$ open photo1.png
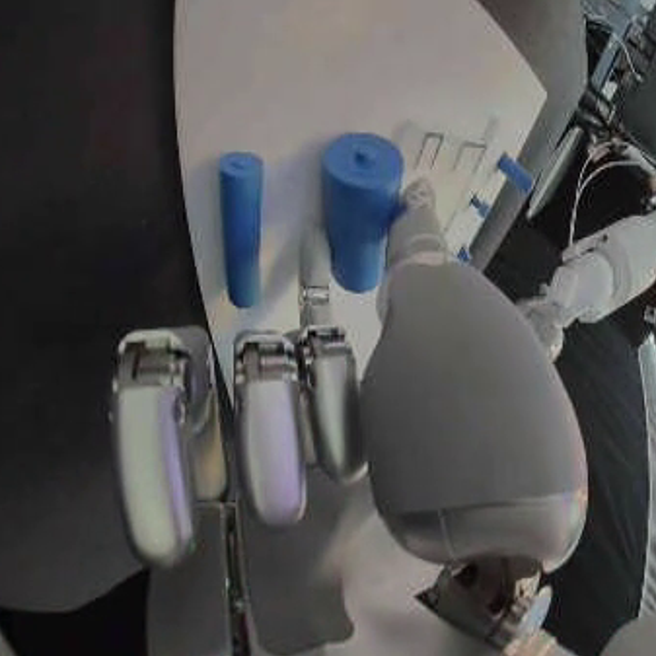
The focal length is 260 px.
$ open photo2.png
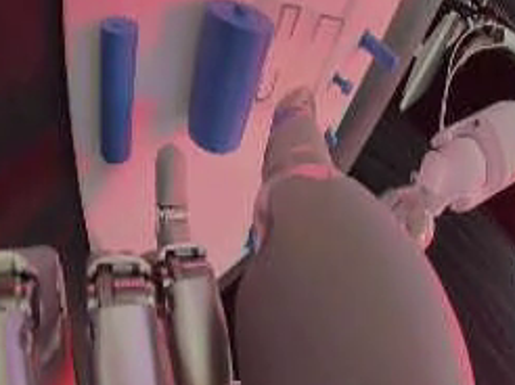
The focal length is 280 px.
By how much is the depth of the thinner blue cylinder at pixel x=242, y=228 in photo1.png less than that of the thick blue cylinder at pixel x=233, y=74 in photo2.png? 0.042 m.
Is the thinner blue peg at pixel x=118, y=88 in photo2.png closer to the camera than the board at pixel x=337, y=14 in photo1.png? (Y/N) N.
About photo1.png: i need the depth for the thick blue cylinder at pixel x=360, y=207 0.105 m.
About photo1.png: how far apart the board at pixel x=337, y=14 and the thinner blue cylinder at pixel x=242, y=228 0.071 m.
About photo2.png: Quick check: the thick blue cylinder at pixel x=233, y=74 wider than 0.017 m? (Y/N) Y.
